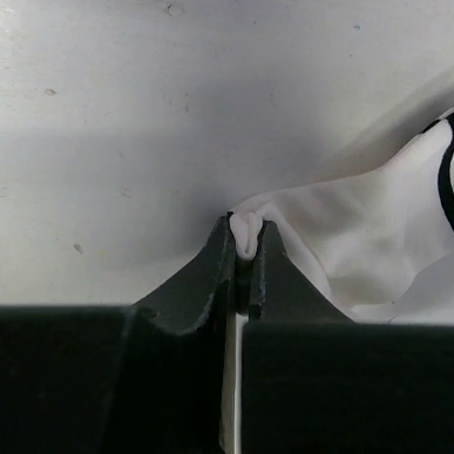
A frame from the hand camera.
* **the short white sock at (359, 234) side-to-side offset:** right 4 cm
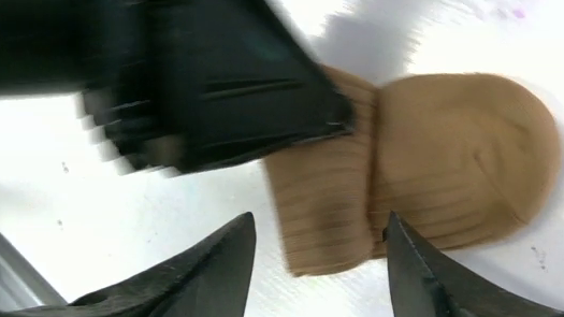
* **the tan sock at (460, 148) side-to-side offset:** right 6 cm
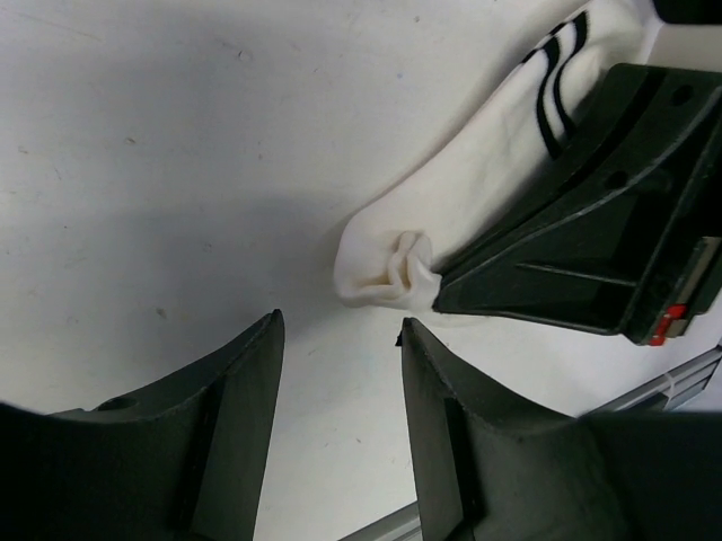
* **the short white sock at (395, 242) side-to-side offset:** right 2 cm
